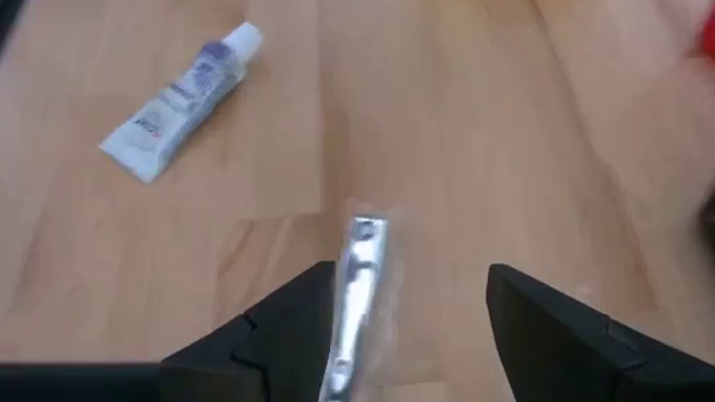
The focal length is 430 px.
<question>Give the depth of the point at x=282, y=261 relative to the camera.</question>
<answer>roughly 19.6 centimeters</answer>
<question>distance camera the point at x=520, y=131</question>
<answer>roughly 22.0 centimeters</answer>
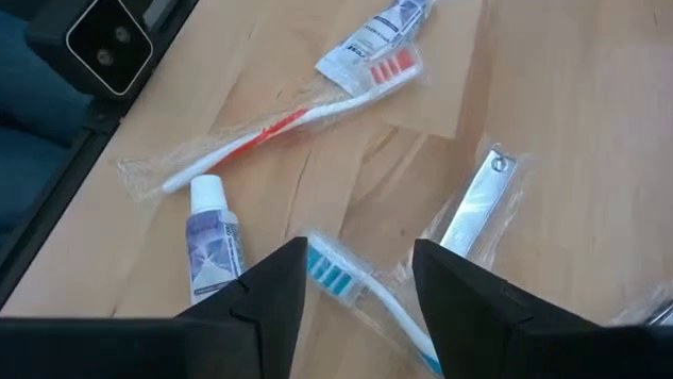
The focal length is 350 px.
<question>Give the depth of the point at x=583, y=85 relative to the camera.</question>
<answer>roughly 20.4 centimeters</answer>
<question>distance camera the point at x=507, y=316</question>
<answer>roughly 6.0 centimeters</answer>
